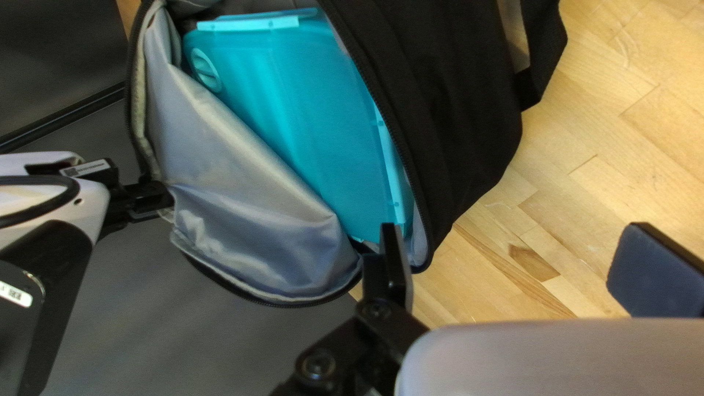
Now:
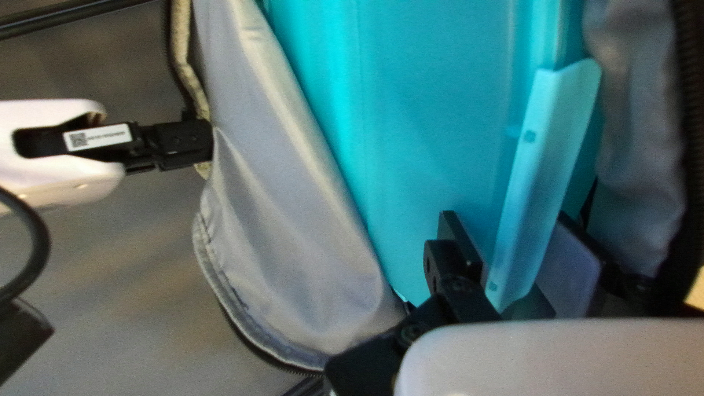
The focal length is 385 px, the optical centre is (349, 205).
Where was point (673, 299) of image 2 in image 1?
on the gripper
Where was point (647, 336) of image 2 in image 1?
on the gripper
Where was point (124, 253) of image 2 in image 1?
[127, 320]
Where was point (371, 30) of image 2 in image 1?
[272, 83]
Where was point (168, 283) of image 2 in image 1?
[172, 337]
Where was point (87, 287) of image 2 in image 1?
[100, 357]
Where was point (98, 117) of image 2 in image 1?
moved
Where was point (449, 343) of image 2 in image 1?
on the gripper
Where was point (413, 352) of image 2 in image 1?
on the gripper
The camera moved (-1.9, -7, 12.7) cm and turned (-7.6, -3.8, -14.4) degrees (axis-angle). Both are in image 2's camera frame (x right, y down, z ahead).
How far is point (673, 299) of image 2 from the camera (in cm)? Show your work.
Same point in image 1: it moves with the camera, so can't triangulate
Depth by eye ≈ 10.3 cm
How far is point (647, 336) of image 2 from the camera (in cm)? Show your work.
Same point in image 1: it moves with the camera, so can't triangulate
Depth by eye ≈ 7.5 cm
